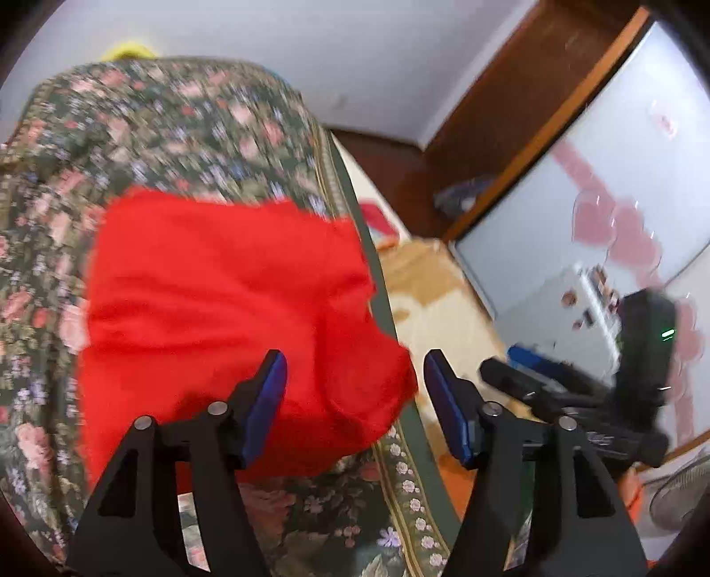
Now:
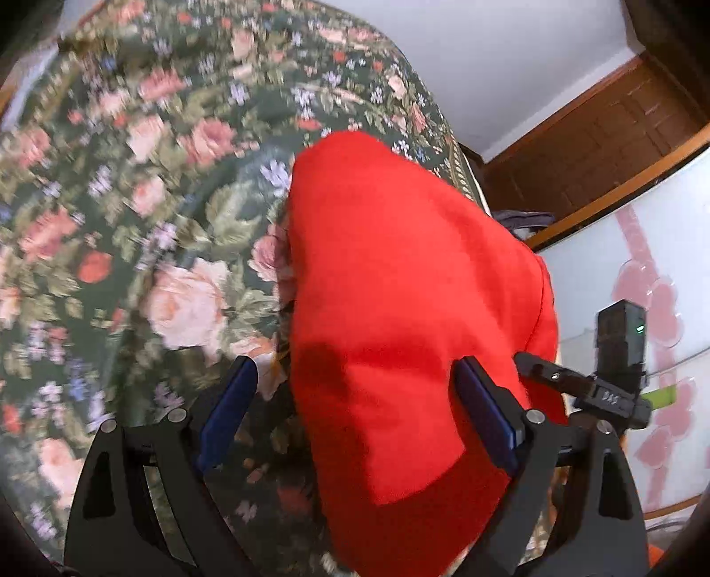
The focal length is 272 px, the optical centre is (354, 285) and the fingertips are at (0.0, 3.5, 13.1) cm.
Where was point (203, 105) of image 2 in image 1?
[84, 196]
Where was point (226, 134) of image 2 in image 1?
[100, 213]
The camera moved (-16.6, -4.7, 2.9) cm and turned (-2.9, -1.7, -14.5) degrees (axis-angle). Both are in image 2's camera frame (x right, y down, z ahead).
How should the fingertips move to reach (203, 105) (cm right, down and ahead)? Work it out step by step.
Match in image 1: (84, 196)
Lens distortion: too large to triangulate
Estimated depth: about 17.8 cm
Right of the camera: about -13.7 cm
Down from the camera: about -16.3 cm
Offset = (right, down, depth) - fingertips = (-13.7, -16.3, 17.8) - (0.0, 3.5, 13.1) = (-13.7, -19.8, 4.7) cm
Would closing now pinch that exact spot? no
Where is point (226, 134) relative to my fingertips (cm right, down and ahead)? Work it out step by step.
Match in image 1: (100, 213)
Lens distortion: too large to triangulate
Estimated depth: about 18.7 cm
Right of the camera: about -10.9 cm
Down from the camera: about -12.9 cm
Offset = (right, down, depth) - fingertips = (-10.9, -12.9, 18.7) - (0.0, 3.5, 13.1) = (-10.9, -16.4, 5.6) cm
Would closing now pinch that exact spot? no
